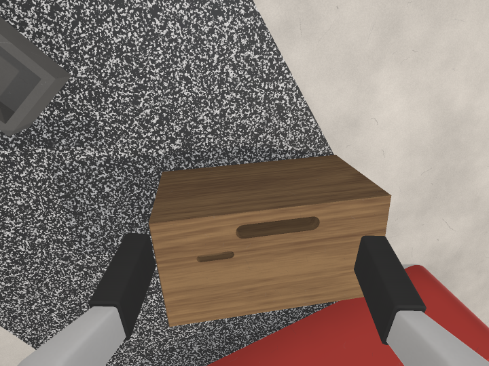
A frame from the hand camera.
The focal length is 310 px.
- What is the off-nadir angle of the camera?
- About 24 deg.
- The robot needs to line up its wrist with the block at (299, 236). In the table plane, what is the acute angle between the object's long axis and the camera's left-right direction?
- About 3 deg.
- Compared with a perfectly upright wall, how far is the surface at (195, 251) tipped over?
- About 90 deg.
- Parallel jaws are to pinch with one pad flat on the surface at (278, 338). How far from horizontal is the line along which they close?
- About 0 deg.
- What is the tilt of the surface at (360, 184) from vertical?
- About 0 deg.
